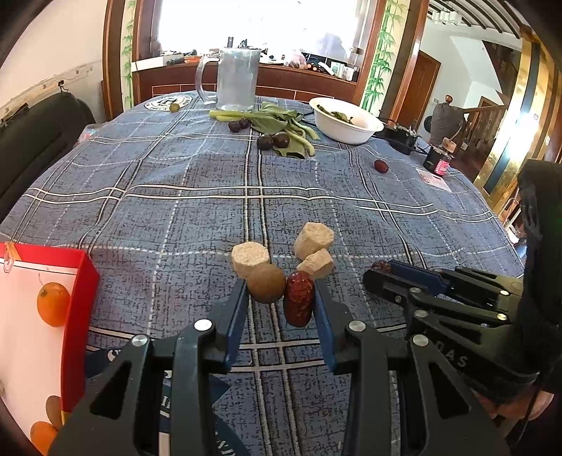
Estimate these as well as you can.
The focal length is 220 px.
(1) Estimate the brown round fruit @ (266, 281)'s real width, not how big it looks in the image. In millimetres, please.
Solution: 20 millimetres, roughly.
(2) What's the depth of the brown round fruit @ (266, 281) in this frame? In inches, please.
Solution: That's 4.3 inches.
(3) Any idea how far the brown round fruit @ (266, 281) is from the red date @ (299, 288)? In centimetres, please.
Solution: Straight line: 1.7 centimetres.
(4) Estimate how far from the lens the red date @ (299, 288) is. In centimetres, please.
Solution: Somewhere near 10.7 centimetres.
